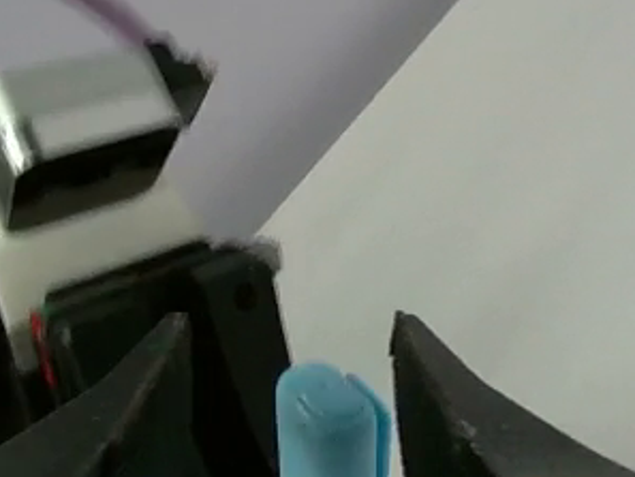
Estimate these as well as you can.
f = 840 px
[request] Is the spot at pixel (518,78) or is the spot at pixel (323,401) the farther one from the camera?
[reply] the spot at pixel (518,78)
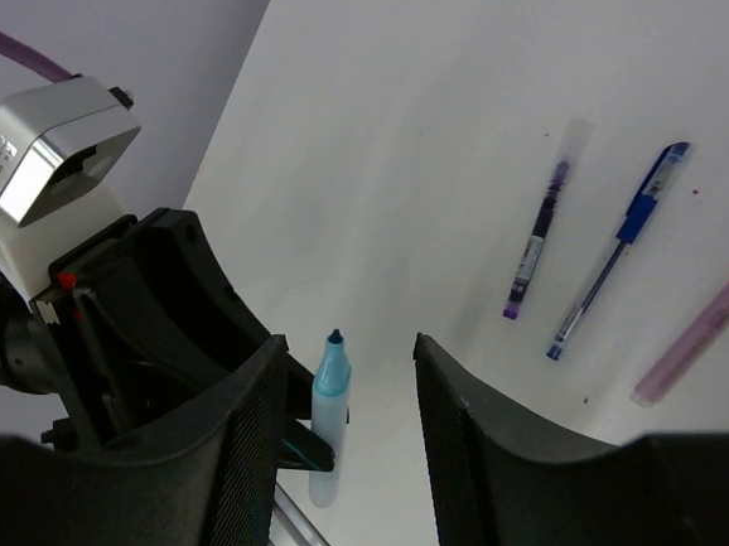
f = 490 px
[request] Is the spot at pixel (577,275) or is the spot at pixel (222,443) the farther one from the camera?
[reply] the spot at pixel (577,275)
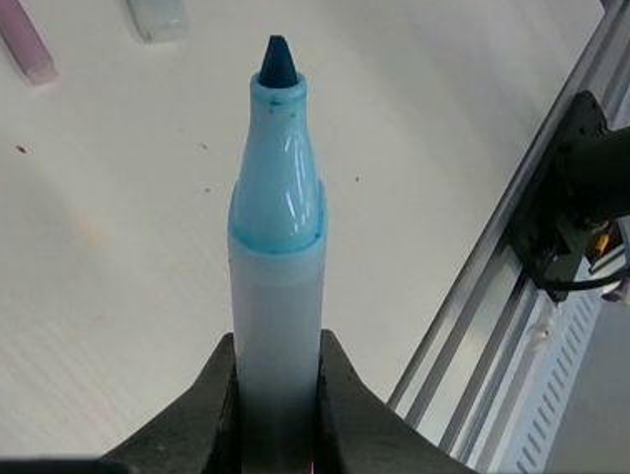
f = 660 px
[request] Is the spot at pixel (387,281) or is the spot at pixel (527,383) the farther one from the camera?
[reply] the spot at pixel (527,383)
